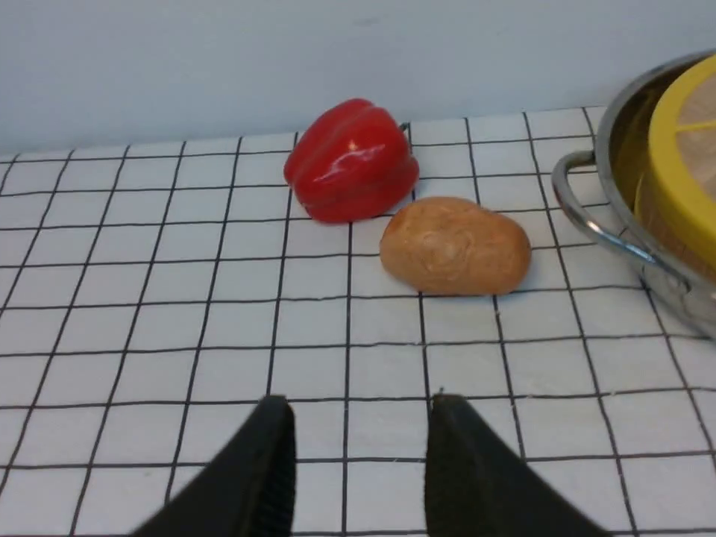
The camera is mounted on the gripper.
> Quick one: depth of the surface at (x=427, y=206) in millimetres? Answer in JSON.
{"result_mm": 408}
> i need the depth for the surface at (x=63, y=401)
Give it in millimetres. Answer in JSON.
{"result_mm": 399}
> At what distance from the camera does the surface at (x=567, y=256) appear in millimetres? Answer in JSON.
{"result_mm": 448}
> Is the surface at (x=506, y=231) nearer to the camera than the surface at (x=482, y=500), or the other way round? Answer in JSON.
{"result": "surface at (x=482, y=500)"}
> Find the distance between the surface at (x=63, y=145) and the camera. Give it in millimetres. Answer in JSON.
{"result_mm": 576}
> What's the z-distance of the surface at (x=158, y=320) from the camera in millimetres? Answer in JSON.
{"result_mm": 437}
